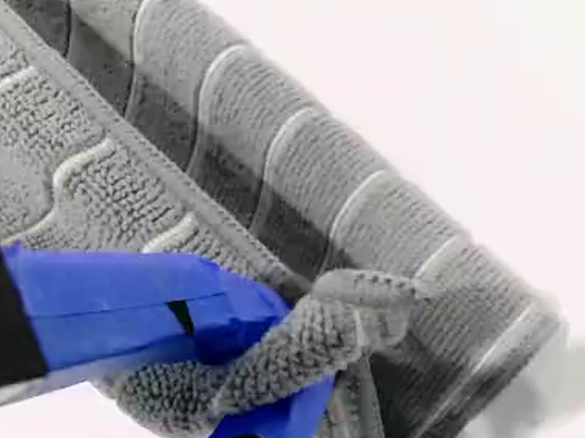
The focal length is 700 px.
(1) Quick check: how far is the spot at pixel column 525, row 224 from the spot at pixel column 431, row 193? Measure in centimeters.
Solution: 2.6
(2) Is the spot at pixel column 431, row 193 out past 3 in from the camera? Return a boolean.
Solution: True
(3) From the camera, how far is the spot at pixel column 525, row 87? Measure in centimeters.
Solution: 16.7
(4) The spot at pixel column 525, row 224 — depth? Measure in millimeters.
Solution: 173
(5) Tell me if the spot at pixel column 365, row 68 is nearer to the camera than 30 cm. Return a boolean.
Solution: True
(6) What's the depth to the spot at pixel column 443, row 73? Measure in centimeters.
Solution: 17.5
